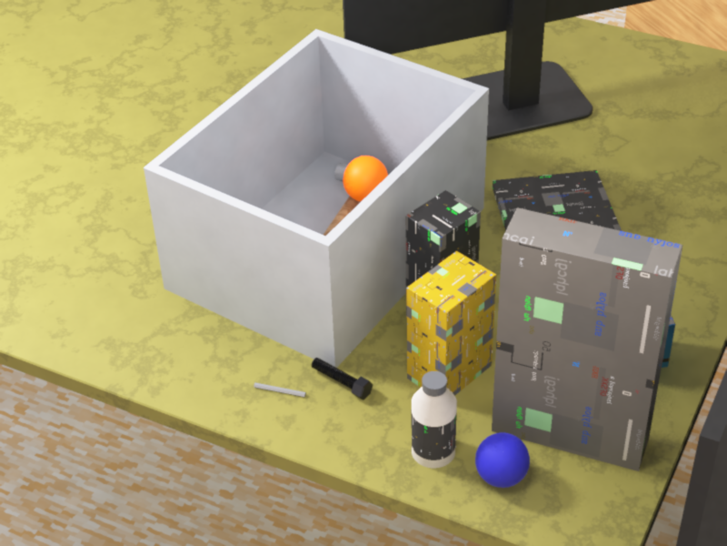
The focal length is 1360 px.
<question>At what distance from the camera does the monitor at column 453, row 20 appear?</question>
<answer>2.13 m</answer>
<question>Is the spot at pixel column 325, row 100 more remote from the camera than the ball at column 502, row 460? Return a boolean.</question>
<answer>true</answer>
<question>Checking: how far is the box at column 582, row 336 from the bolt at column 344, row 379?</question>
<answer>0.36 m</answer>
